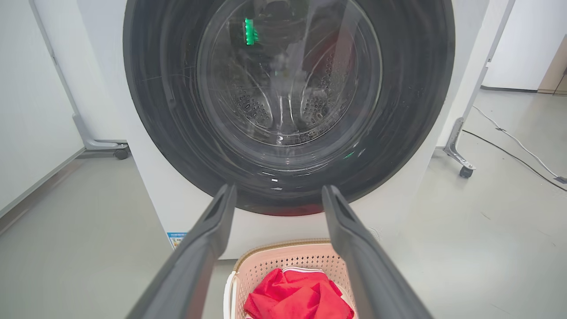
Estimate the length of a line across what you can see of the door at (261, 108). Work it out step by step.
Actual span ≈ 44.8 cm
Endpoints: (136, 108), (440, 108)
Apparent span = 440 - 136 = 304 px
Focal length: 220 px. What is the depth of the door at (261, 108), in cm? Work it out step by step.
Distance from the camera = focal length * actual span / apparent span = 220 * 44.8 / 304 = 32.4 cm
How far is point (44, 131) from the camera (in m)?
0.72
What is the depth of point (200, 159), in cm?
36.6
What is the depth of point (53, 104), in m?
0.75
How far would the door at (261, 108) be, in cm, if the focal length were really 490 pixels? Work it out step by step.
Distance from the camera = focal length * actual span / apparent span = 490 * 44.8 / 304 = 72.2 cm
